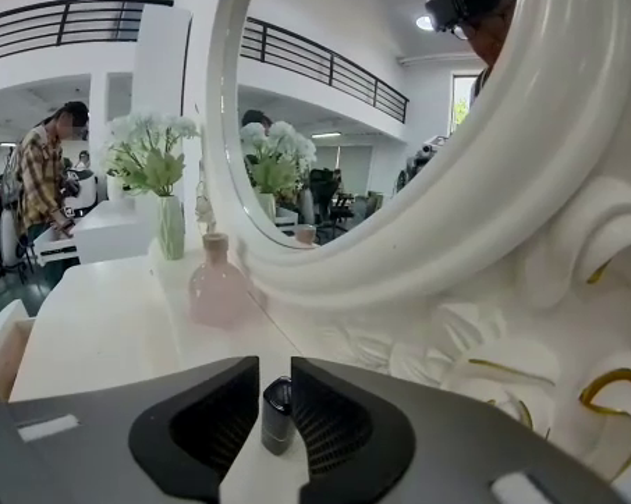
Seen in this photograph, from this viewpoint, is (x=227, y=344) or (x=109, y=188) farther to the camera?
(x=109, y=188)

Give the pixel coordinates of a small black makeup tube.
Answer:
(277, 414)

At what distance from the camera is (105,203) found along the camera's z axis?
1.195 meters

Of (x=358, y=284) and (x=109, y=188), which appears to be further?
(x=109, y=188)

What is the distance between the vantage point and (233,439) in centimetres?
7.0

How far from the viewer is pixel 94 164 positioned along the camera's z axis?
5.051 ft

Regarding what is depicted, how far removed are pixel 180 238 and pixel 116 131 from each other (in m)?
0.225

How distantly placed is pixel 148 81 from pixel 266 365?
1264mm

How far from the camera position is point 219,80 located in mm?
310

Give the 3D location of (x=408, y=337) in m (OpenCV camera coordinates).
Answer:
(0.054, 0.048, 0.115)

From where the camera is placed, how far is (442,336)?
10.0 centimetres

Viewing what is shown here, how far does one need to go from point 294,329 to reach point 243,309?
0.079 m

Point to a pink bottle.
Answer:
(217,286)

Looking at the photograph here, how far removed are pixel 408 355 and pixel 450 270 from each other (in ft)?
0.190

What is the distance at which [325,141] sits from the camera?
415.3 cm

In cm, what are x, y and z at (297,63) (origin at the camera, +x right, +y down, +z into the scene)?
(-16.3, -307.2, 275.1)

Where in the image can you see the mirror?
(485,167)

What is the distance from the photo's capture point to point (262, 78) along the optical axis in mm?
2527

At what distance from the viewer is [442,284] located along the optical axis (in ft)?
0.308

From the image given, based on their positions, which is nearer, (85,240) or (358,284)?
(358,284)
